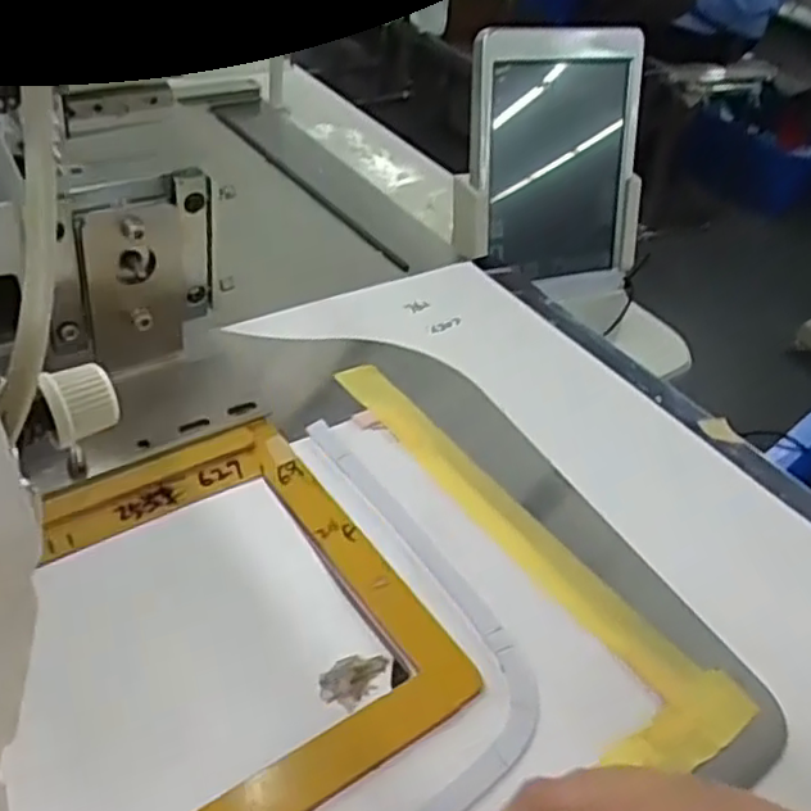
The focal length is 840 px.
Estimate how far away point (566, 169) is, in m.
0.635
